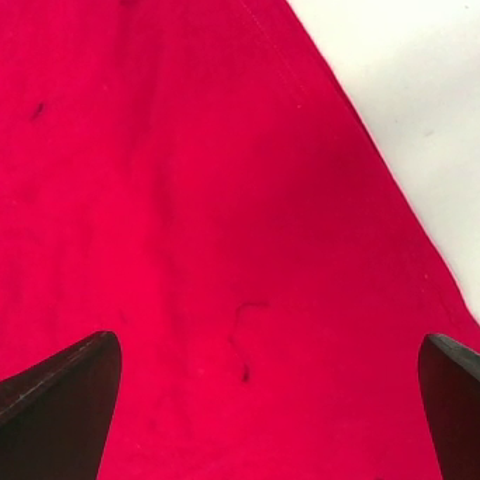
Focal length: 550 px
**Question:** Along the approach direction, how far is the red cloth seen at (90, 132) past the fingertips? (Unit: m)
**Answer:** 0.175 meters

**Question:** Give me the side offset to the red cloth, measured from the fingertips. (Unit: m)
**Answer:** 0.097 meters left

